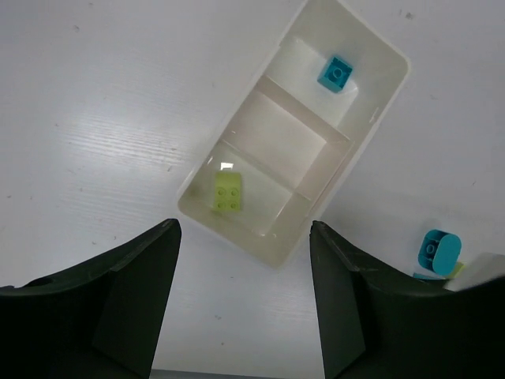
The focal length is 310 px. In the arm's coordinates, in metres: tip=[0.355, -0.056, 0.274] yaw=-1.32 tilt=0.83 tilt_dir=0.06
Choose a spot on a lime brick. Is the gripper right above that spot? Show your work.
Lime brick: at (230, 192)
Spot straight below the gripper: (209, 192)
Offset right in the picture ≈ 0.024 m
Offset up in the picture ≈ 0.001 m
Picture right, in the arm's axes = (cos(yaw), sin(yaw)) = (cos(-1.32), sin(-1.32)) = (0.248, -0.969)
Picture up, in the arm's axes = (-sin(yaw), cos(yaw)) = (0.969, 0.248)
Move = offset right · picture right + offset up · picture up = 0.024 · (0.248, -0.969) + 0.001 · (0.969, 0.248) = (0.007, -0.023) m
New position = tip + move = (0.355, -0.056) + (0.007, -0.023) = (0.362, -0.079) m
Length of the move = √(0.007² + (-0.023)²) = 0.024 m
Lined up (within 0.02 m)? 0.024 ≥ 0.02, so no
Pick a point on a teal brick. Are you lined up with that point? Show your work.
Teal brick: at (337, 73)
Spot straight below the gripper: (209, 192)
Offset right in the picture ≈ 0.165 m
Offset up in the picture ≈ 0.156 m
Picture right, in the arm's axes = (cos(yaw), sin(yaw)) = (cos(-1.32), sin(-1.32)) = (0.248, -0.969)
Picture up, in the arm's axes = (-sin(yaw), cos(yaw)) = (0.969, 0.248)
Move = offset right · picture right + offset up · picture up = 0.165 · (0.248, -0.969) + 0.156 · (0.969, 0.248) = (0.192, -0.121) m
New position = tip + move = (0.355, -0.056) + (0.192, -0.121) = (0.547, -0.177) m
Length of the move = √(0.192² + (-0.121)²) = 0.227 m
Lined up (within 0.02 m)? 0.227 ≥ 0.02, so no
